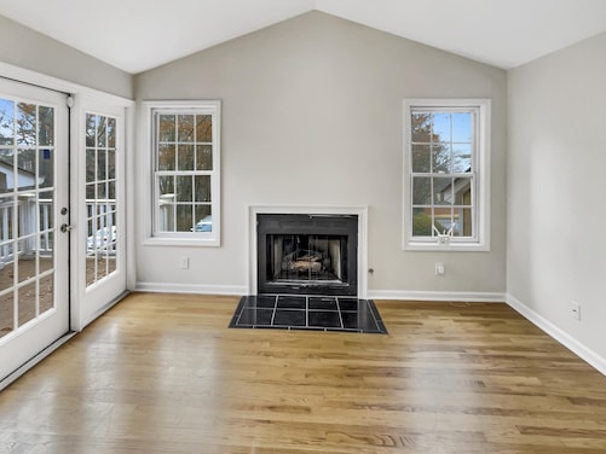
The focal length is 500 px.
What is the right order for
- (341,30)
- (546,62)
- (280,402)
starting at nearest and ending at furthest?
(280,402) < (546,62) < (341,30)

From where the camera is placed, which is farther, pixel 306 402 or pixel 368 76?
pixel 368 76

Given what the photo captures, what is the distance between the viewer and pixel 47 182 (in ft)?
11.7

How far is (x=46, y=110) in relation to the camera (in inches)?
139

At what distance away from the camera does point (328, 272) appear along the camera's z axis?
533 centimetres

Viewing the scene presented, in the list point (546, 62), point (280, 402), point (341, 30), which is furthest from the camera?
point (341, 30)

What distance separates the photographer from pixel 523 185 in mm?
4635

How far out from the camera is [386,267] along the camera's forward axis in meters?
5.12

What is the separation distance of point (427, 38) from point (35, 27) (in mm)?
3292

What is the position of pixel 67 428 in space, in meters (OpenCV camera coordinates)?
(-1.21, 1.03, 2.50)

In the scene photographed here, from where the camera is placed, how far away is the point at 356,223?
16.8 ft

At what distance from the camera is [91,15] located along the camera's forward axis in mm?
3411

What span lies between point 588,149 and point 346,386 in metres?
2.32

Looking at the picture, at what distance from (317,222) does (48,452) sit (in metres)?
3.34

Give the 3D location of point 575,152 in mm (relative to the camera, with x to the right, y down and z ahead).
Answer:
(1958, -533, 3684)

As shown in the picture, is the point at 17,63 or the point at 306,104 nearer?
the point at 17,63

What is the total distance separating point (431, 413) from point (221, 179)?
10.6 feet

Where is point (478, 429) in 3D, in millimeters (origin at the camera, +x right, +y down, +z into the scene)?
(898, 1040, 2564)

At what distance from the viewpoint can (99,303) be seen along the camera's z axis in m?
4.47

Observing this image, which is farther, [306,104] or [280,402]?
[306,104]

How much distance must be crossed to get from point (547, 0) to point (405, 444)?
2828 mm

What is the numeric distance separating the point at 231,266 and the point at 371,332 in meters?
1.78

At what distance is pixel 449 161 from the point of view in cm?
516
